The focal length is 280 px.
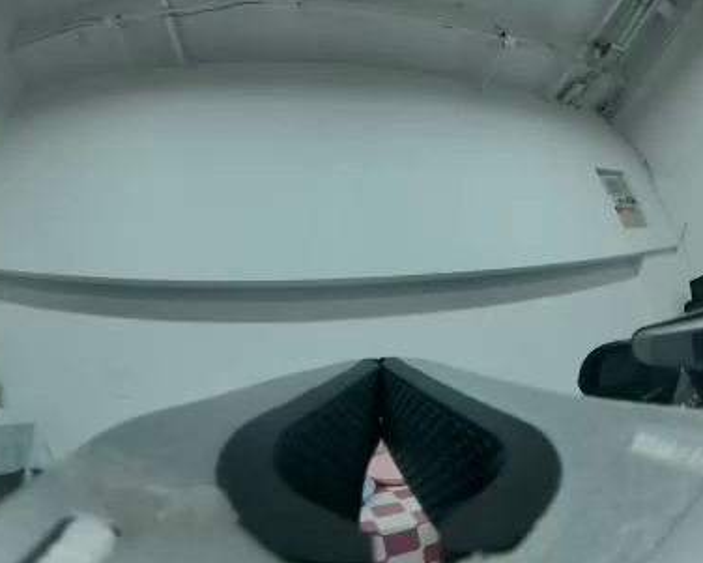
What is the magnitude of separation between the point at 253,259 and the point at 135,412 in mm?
885

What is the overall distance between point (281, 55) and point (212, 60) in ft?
1.71

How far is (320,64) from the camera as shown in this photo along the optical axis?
159.4cm

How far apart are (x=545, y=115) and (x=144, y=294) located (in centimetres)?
296.7

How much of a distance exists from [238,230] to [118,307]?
0.73 m

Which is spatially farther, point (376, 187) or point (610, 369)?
point (376, 187)

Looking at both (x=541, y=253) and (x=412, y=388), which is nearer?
(x=412, y=388)

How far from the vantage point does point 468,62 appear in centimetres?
158.2

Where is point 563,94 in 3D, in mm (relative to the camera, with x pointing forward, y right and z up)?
(1746, 1912, 1568)

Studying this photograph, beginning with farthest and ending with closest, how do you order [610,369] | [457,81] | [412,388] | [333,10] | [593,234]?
[457,81], [593,234], [333,10], [610,369], [412,388]

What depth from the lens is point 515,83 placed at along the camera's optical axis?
1719mm

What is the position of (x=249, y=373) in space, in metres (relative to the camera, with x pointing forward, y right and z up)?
(1.203, -0.433, -0.403)

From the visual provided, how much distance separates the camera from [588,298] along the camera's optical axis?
4.751ft

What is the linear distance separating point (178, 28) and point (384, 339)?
2.27 meters

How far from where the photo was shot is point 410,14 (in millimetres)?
1216

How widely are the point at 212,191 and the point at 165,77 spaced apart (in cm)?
115.4

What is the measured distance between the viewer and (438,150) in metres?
1.46

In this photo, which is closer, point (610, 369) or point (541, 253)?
point (610, 369)

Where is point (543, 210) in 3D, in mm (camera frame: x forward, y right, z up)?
(1414, 1129, 373)

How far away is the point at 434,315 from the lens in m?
1.35

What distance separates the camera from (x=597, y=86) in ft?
5.28

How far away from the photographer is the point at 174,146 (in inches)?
50.75

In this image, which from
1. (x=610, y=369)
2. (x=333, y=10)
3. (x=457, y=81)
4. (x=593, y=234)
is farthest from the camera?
(x=457, y=81)
